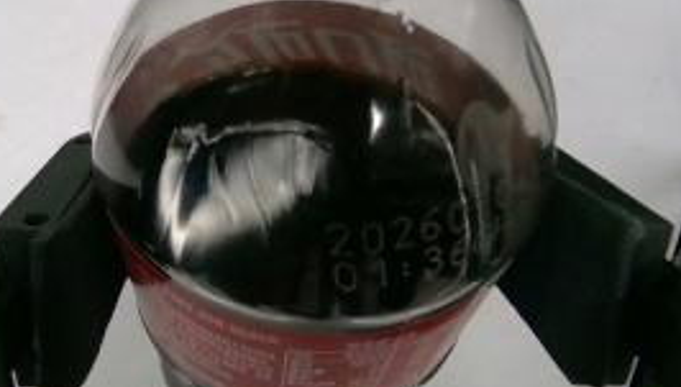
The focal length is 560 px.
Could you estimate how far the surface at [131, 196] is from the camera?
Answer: 7.4 cm.
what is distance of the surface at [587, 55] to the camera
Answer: 33.9 cm.
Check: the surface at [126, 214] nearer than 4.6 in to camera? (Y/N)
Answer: Y.
